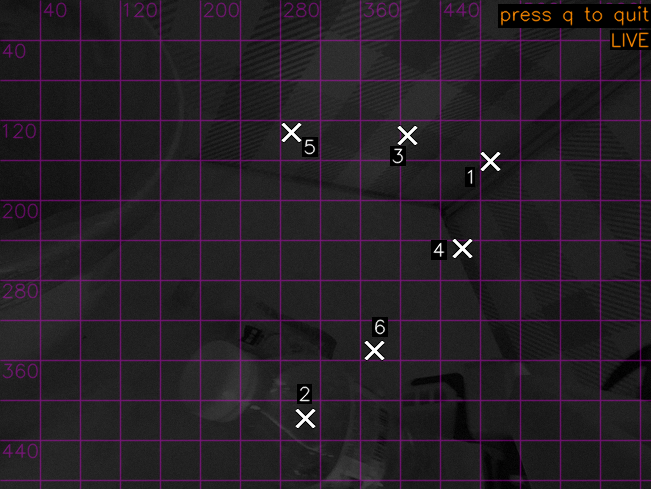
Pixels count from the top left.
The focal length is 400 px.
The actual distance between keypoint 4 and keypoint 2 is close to 32 in.
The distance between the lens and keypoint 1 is 33 in.
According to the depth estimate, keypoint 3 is 28 in from the camera.
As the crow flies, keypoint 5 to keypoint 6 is 14 in.
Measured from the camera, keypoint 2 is 8 in away.
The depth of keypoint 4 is 37 in.
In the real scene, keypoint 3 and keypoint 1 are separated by 10 in, point to point.
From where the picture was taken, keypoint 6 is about 24 in away.
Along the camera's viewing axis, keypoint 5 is 25 in out.
